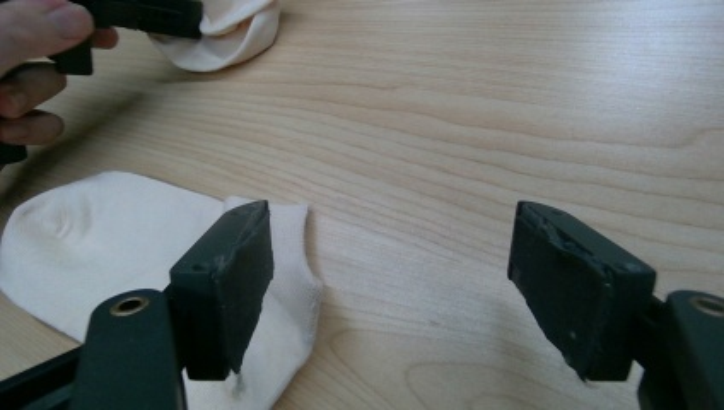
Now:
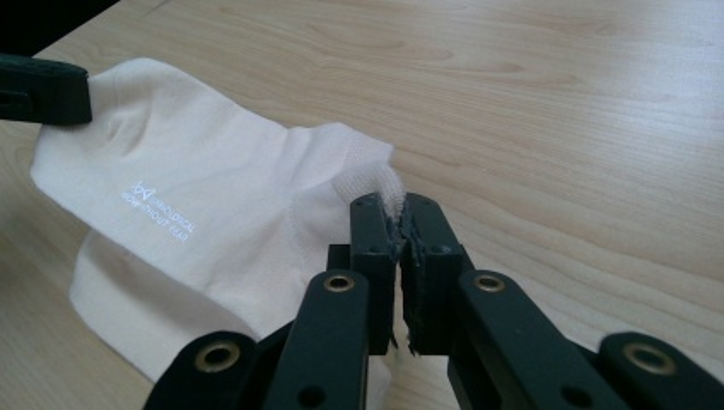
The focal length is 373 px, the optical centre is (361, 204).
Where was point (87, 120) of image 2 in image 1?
moved
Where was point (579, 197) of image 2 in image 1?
[519, 95]
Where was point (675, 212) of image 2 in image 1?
[616, 92]
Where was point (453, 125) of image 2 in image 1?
[387, 52]
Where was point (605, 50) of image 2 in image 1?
out of view
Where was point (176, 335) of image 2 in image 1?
hidden
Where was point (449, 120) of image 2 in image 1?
[383, 48]
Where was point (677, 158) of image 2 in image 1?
[614, 41]
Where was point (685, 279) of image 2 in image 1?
[630, 151]
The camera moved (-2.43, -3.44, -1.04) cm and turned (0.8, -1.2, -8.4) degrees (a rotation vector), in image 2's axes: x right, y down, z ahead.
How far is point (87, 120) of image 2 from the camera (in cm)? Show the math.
In image 1: it moved, so can't triangulate
Estimated depth ~ 16.9 cm
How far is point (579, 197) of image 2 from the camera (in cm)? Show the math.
In image 1: (519, 95)
Lens distortion: small
Without the rotation = (519, 95) rotated by (-0.8, 1.2, 8.4) degrees = (542, 125)
Shift in y = 125 - 197 = -72 px
Pixels from centre = 125 - 204 = -79 px
Depth = (focal length * move down - pixels from centre * move ahead) / shift = (373 * (-3.44) - (-79) * (-1.04)) / (-72) = (-1283.12 - 82.16) / (-72) = -1365.28 / (-72) = 19.0 cm
